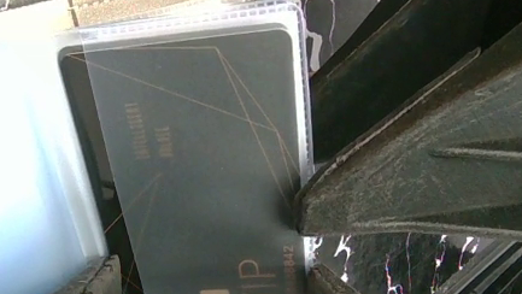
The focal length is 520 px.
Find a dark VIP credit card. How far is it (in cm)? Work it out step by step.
Pixel: (188, 109)
Edges: (95, 199), (300, 176)
Span in the image = sqrt((300 - 95)^2 + (199 - 176)^2) = 206 px
Actual span: about 5.1 cm
Depth = focal length * actual span / span in the image = 520 * 5.1 / 206 = 12.9 cm
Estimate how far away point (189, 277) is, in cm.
14.0
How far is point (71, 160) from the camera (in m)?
0.12
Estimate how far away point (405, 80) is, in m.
0.14
